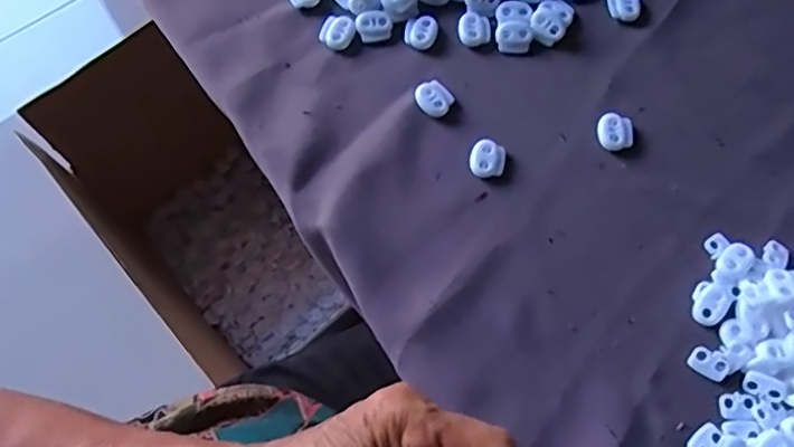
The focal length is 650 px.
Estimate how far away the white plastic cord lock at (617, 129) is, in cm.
37.0
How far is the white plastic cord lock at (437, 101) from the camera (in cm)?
37.6
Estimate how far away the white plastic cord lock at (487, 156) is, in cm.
36.5
